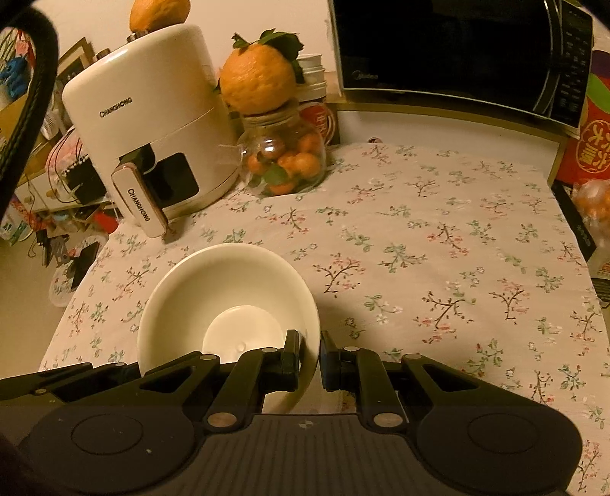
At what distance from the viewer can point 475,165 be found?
0.41 metres

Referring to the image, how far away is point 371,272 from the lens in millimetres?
297

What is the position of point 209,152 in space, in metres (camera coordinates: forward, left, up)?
(0.361, 0.138, 0.165)

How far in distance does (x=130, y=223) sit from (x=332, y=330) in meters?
0.40

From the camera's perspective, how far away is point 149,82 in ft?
0.83

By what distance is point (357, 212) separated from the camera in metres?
0.35

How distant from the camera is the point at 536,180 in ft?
1.20

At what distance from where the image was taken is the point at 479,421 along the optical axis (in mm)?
49

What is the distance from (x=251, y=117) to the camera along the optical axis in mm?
324

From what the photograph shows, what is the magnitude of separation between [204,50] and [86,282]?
0.41m

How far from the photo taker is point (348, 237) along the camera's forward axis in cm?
33.1

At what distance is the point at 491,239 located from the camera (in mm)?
303

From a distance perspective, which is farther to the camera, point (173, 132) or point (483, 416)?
point (173, 132)

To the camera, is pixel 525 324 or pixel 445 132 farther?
pixel 445 132

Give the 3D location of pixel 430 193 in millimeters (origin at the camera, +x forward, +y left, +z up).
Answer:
(371, -178, 109)

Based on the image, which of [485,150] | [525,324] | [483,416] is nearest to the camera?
[483,416]

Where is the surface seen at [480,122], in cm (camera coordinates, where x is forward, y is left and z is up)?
(38.7, -31.1, 26.1)

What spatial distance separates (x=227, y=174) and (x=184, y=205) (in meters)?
0.08

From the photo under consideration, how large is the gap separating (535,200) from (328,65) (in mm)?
419

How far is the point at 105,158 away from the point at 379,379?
42.9cm

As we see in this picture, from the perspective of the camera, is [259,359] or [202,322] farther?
[202,322]

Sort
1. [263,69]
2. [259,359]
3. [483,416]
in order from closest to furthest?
[483,416], [259,359], [263,69]

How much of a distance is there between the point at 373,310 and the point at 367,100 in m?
0.39
